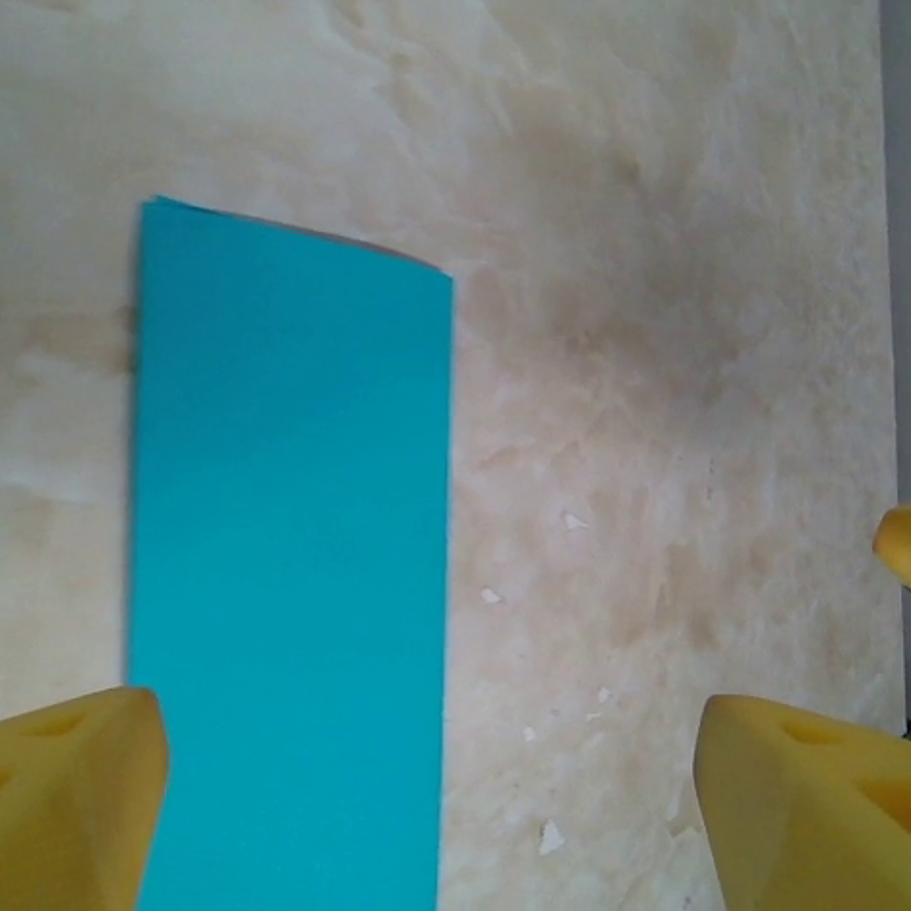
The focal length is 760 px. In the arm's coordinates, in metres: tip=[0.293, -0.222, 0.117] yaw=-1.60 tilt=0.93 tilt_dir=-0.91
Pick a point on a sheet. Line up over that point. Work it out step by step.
Sheet: at (293, 565)
Spot straight below the gripper: (90, 634)
Gap right in the image ≈ 0.052 m
Gap up in the image ≈ 0.014 m
Image right, in the arm's axes = (cos(yaw), sin(yaw)) = (cos(-1.60), sin(-1.60)) = (-0.029, -1.000)
Image up, in the arm's axes = (-sin(yaw), cos(yaw)) = (1.000, -0.029)
Move = gap right · image right + gap up · image up = 0.052 · (-0.029, -1.000) + 0.014 · (1.000, -0.029) = (0.012, -0.052) m
Target = tip + move = (0.293, -0.222) + (0.012, -0.052) = (0.305, -0.274) m
Distance to move = √(0.012² + (-0.052)²) = 0.053 m
Already lined up (within 0.02 m)? 0.053 ≥ 0.02, so no
